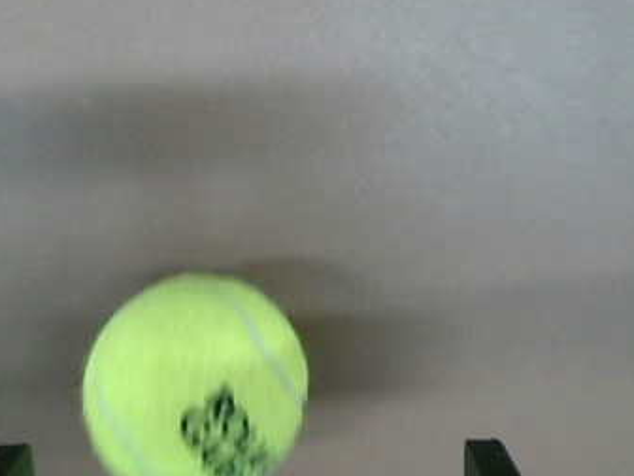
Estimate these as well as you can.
1. Jaw opening for the ball?
2.8 inches
2. Depth estimate for the ball, please.
8.3 inches
